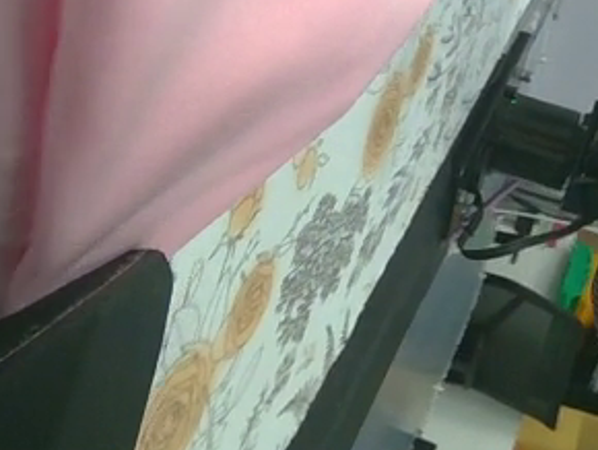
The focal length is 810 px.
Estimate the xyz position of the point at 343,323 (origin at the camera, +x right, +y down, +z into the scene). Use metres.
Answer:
(0.020, 0.042, 0.357)

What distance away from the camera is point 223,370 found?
0.230 meters

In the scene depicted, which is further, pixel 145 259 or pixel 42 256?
pixel 145 259

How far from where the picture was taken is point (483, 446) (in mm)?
2647

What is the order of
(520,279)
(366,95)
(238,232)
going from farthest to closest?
1. (520,279)
2. (366,95)
3. (238,232)

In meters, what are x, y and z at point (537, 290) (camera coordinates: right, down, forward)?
(0.919, 0.250, 3.067)

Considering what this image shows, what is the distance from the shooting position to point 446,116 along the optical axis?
43.1 cm

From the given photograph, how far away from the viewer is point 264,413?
11.26 inches

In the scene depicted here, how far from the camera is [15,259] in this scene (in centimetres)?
11.9

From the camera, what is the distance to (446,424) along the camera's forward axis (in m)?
2.688

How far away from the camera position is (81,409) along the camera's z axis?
11.6cm

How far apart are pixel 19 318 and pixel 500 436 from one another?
273.9cm

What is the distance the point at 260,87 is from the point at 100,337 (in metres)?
0.052

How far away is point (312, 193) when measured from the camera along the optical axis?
25.1cm

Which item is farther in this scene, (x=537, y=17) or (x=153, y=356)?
(x=537, y=17)

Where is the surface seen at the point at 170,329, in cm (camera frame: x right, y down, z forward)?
(-2.8, 2.3, 18.7)

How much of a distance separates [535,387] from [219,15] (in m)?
2.761

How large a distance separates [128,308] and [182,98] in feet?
0.119

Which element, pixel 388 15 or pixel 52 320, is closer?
pixel 52 320

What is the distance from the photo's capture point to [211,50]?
0.123 m

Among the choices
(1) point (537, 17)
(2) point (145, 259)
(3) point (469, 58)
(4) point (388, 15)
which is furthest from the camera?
(1) point (537, 17)

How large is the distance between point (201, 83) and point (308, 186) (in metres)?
0.121
